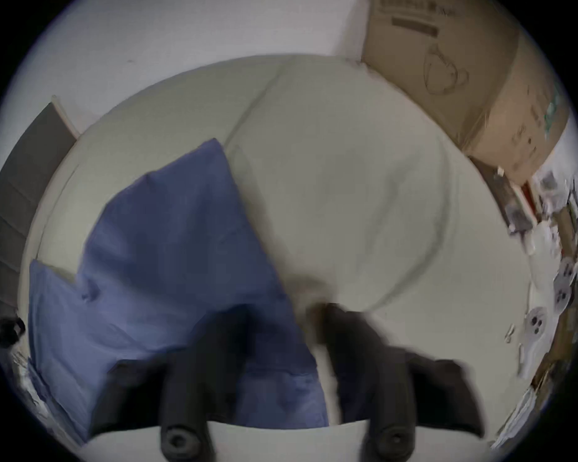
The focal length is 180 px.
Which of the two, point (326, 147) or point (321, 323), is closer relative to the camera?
point (321, 323)

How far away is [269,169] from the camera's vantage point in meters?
0.149

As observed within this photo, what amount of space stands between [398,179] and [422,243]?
67mm

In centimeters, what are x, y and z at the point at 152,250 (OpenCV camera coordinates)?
(-9.9, 1.4, 10.3)

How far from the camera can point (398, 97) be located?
0.268 metres

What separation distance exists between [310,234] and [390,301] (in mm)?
75

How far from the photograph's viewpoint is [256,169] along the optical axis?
149mm

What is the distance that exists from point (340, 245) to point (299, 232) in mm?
31

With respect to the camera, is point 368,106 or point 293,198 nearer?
point 293,198

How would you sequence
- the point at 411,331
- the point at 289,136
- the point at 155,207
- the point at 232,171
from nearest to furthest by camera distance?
the point at 411,331 → the point at 155,207 → the point at 232,171 → the point at 289,136

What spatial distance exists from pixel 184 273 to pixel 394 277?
0.147m

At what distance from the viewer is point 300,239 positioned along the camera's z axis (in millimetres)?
122

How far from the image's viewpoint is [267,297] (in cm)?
10.3

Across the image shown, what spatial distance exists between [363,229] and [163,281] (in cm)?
14.9

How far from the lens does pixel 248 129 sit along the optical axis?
177mm

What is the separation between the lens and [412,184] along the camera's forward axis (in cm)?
14.9

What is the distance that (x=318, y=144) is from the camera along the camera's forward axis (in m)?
0.165

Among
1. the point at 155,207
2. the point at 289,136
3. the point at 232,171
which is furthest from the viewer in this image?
the point at 289,136

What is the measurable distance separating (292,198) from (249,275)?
6.6 cm

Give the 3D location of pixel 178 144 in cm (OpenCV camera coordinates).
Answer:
(-13.3, -10.6, 17.2)

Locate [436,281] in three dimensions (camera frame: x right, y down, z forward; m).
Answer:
(0.121, 0.041, 0.108)

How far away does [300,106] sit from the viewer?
0.669 ft
